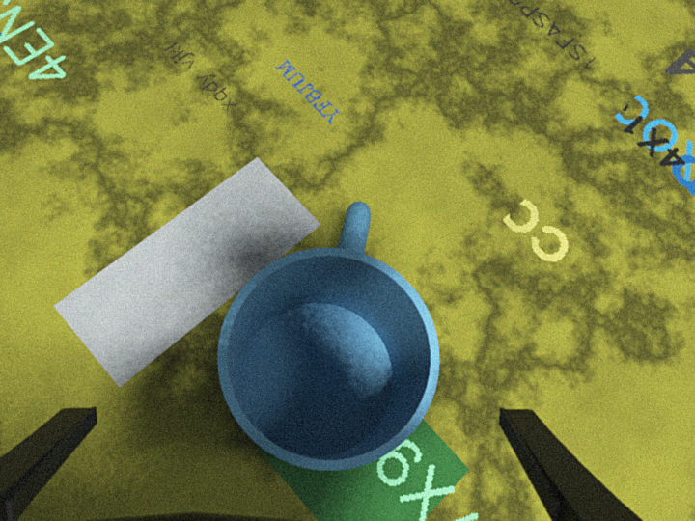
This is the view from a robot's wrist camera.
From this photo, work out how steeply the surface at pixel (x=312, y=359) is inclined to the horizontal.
0°
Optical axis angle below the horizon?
71°
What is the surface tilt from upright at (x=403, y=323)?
0°
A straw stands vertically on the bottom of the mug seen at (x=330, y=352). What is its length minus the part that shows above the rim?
0.071 m
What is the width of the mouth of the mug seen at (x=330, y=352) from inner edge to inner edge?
0.070 m
